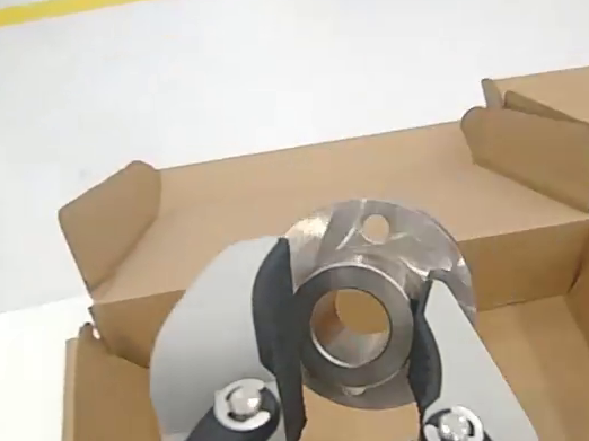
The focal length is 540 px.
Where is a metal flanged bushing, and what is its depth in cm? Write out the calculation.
Position in the image: (379, 250)
Edges: (369, 200), (398, 404)
Span in the image = sqrt((398 - 369)^2 + (404 - 200)^2) = 206 px
Real span: about 5.3 cm
Depth = focal length * real span / span in the image = 540 * 5.3 / 206 = 13.9 cm
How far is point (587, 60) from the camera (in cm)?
150.8
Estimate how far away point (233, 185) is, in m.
0.498
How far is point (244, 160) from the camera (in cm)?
52.3
